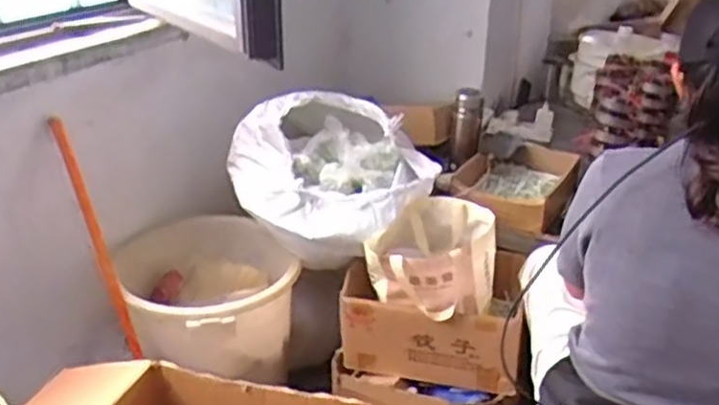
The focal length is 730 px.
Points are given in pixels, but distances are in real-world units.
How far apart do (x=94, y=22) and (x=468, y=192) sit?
867mm

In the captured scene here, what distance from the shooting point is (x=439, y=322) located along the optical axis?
1.44m

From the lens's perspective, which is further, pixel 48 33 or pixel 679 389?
pixel 48 33

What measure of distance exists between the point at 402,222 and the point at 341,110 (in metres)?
0.29

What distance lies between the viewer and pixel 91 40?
153.8cm

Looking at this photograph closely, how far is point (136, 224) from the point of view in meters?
1.81

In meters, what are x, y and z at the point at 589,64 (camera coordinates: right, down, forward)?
(0.652, -0.391, 2.058)

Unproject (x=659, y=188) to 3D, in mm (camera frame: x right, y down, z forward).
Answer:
(411, -20, 991)

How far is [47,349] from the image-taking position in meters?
1.41

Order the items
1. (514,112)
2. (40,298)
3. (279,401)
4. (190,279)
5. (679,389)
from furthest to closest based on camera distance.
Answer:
(514,112) → (190,279) → (40,298) → (279,401) → (679,389)

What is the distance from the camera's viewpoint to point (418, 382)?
4.961ft

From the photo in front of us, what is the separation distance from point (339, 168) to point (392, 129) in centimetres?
14.9

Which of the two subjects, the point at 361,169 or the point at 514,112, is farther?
the point at 514,112

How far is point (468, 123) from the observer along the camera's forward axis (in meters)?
1.78

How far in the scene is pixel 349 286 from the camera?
150.6cm

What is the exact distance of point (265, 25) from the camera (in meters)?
1.28

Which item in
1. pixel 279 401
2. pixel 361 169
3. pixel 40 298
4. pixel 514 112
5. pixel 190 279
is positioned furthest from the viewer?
pixel 514 112

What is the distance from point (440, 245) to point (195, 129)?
0.68 meters

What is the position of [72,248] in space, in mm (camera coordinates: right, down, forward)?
(-566, 91, 1466)

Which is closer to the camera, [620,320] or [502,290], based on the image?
[620,320]

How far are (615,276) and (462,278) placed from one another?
1.350ft

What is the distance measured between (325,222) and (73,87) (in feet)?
1.86

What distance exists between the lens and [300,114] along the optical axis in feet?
5.33
